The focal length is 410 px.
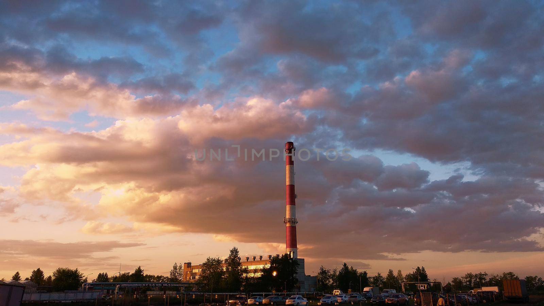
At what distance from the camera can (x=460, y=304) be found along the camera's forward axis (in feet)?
175

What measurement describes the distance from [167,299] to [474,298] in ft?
170

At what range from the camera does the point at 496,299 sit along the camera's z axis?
240 feet

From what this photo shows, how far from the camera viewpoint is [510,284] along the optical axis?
65.9 meters

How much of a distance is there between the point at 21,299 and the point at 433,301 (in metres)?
46.6

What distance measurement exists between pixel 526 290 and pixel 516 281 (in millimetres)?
2757

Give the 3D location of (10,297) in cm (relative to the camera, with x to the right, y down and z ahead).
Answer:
(-1989, 1101, 3156)

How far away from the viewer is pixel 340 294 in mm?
75812

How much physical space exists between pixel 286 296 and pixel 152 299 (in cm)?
2323

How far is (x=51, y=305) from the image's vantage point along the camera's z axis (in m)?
60.1

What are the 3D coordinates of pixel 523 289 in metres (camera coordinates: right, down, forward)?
(38.96, 21.10, 64.25)

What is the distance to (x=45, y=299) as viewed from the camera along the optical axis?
2584 inches

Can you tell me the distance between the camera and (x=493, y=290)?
7719 cm

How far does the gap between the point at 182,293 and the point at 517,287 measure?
51099mm

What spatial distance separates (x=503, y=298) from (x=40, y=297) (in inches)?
3055

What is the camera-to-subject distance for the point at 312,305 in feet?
216

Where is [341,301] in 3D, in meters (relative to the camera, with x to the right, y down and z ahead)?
(11.70, 25.10, 70.12)

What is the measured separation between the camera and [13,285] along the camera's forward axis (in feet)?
106
